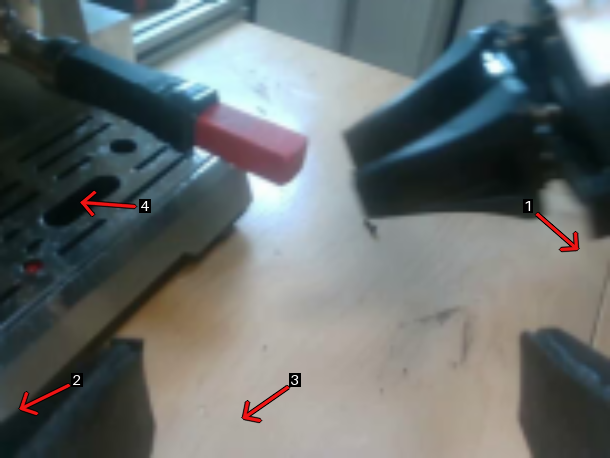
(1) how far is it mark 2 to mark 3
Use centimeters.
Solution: 11.2
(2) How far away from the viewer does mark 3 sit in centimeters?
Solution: 32.7
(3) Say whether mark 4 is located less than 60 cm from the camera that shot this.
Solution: yes
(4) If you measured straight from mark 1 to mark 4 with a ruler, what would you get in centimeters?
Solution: 36.1
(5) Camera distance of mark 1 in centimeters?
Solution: 46.9
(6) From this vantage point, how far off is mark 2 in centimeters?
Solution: 30.4
